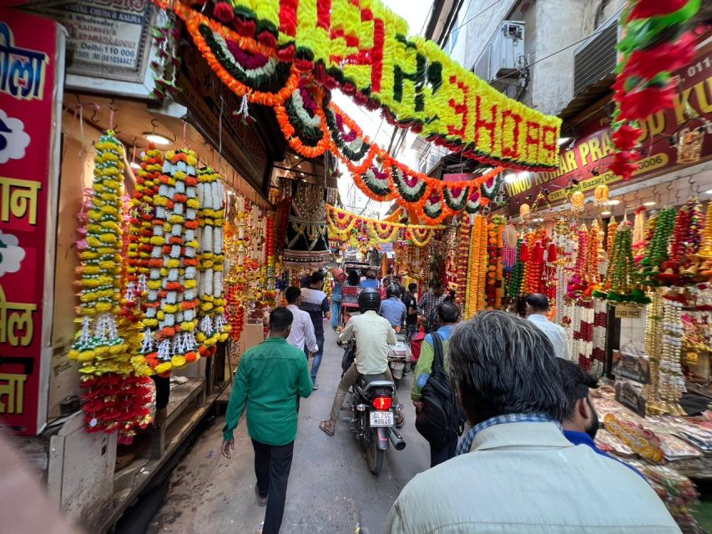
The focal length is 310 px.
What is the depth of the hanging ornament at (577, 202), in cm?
465.6
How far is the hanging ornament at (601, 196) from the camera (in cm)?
432.0
